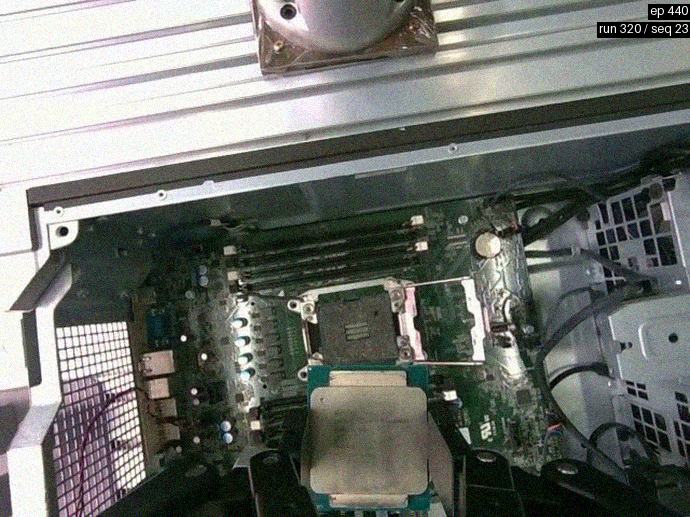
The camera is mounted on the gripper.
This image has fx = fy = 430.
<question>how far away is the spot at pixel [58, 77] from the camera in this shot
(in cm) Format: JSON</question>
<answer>{"result_cm": 37.9}</answer>
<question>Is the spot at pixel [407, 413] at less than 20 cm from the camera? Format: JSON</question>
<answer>{"result": true}</answer>
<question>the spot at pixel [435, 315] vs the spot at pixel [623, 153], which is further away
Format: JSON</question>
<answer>{"result": "spot at pixel [435, 315]"}</answer>
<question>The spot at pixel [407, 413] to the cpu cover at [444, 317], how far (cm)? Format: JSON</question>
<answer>{"result_cm": 19.3}</answer>
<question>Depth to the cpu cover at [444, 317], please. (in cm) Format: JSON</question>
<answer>{"result_cm": 34.0}</answer>
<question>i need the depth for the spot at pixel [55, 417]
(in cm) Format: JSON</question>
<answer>{"result_cm": 20.3}</answer>
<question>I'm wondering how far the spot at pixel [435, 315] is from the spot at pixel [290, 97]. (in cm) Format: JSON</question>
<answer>{"result_cm": 22.8}</answer>
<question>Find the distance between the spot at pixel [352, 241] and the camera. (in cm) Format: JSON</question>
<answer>{"result_cm": 34.5}</answer>
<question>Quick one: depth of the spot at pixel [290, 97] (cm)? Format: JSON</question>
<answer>{"result_cm": 38.2}</answer>
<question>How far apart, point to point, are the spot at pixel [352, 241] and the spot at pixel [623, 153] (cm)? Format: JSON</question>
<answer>{"result_cm": 19.8}</answer>
